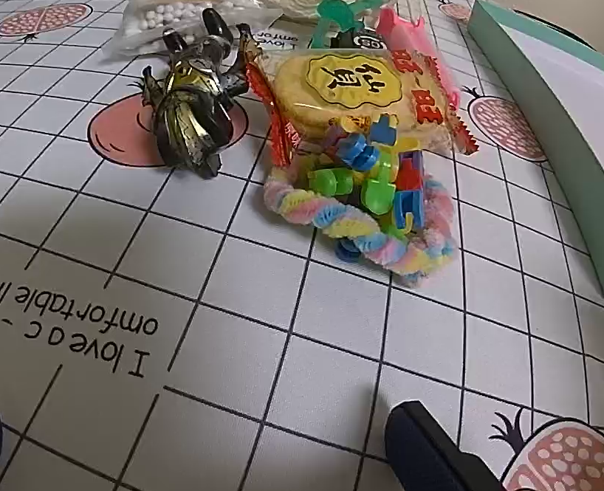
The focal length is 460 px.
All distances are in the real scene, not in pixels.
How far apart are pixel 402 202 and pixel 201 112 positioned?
7.6 cm

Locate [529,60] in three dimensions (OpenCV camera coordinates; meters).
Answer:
(0.156, -0.119, 0.254)

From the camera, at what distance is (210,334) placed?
0.127m

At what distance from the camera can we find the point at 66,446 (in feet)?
0.317

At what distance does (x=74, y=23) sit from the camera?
0.841 feet

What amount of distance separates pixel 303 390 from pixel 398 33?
0.748 ft

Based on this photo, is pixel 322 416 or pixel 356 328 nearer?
pixel 322 416

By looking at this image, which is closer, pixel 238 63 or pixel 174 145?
pixel 174 145

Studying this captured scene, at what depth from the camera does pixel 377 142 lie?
0.464 feet

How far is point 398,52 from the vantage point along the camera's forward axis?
19.1 cm

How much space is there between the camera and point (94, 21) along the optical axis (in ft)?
0.851

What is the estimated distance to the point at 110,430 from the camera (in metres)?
0.102

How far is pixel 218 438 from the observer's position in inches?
4.25

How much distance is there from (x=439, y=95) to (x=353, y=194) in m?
0.080

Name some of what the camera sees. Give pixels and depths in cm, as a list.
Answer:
- gridded tablecloth (60,227): 14.2 cm

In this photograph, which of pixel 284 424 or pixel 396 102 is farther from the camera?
pixel 396 102

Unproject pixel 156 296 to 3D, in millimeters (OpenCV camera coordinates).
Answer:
(-44, 15, 132)

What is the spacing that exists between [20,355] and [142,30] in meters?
0.182
